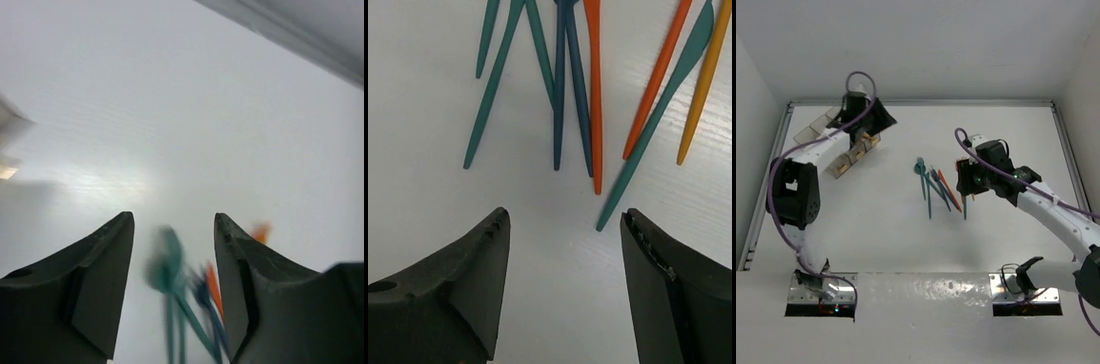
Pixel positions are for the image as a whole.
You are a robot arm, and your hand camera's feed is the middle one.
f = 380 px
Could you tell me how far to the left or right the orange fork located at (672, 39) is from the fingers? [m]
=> Close to 0.076m to the right.
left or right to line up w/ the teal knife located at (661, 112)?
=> My answer: right.
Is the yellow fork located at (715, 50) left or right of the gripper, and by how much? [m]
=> 0.106m to the right, roughly.
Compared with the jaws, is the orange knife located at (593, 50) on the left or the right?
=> Pretty sure it's right.
